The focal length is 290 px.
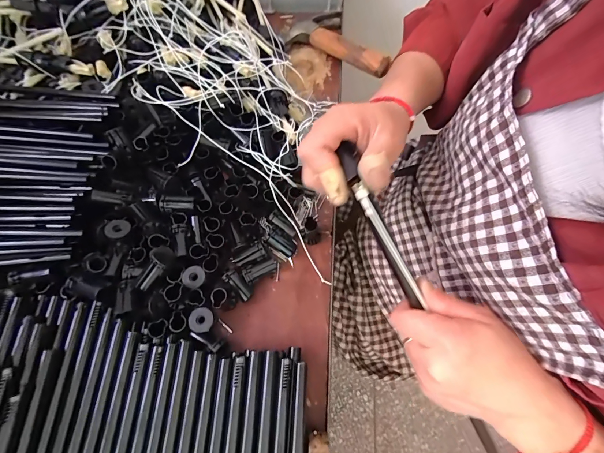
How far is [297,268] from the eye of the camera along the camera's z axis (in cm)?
32.1

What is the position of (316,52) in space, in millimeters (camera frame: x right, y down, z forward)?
(22, -268, 449)

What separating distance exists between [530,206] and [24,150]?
0.465 meters

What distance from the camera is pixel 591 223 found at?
0.164 metres

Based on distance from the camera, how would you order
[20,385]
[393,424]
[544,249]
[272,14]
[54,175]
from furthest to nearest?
[393,424]
[272,14]
[54,175]
[20,385]
[544,249]

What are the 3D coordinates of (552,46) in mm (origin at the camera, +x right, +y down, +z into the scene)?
(156, -112, 182)

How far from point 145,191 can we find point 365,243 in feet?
0.891

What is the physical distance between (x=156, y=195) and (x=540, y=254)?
0.330 meters

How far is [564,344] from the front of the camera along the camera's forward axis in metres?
0.183

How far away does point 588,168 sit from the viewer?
6.58 inches

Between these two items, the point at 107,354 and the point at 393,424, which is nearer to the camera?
the point at 107,354

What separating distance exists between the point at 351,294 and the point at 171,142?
0.289 meters

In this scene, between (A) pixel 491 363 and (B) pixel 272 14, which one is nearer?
(A) pixel 491 363

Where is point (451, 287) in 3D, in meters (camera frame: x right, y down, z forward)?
(0.155, 0.063, 0.301)

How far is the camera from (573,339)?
0.578 ft

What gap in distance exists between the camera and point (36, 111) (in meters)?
0.325

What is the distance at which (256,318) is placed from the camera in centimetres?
30.4

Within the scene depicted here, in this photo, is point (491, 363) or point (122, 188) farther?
point (122, 188)

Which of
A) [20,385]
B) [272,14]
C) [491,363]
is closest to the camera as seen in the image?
[491,363]

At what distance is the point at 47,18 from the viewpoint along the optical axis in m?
0.371

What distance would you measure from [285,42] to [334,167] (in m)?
0.338

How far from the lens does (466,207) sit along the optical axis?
0.770 feet

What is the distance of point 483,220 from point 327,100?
0.281m
